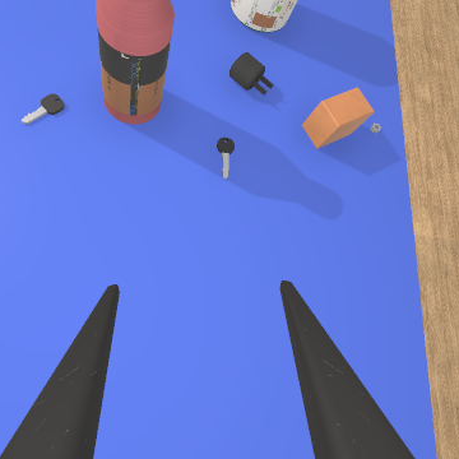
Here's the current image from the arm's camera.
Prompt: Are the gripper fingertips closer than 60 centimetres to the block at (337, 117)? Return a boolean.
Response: True

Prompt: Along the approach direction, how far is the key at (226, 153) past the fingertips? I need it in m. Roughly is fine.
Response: About 0.25 metres.

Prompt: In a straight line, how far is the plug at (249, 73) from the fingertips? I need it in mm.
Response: Roughly 325 millimetres.

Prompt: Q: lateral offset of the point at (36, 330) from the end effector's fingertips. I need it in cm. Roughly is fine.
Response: Approximately 13 centimetres to the left.

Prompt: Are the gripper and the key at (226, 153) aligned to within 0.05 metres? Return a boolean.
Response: False

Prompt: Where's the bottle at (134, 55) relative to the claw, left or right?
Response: The answer is left.

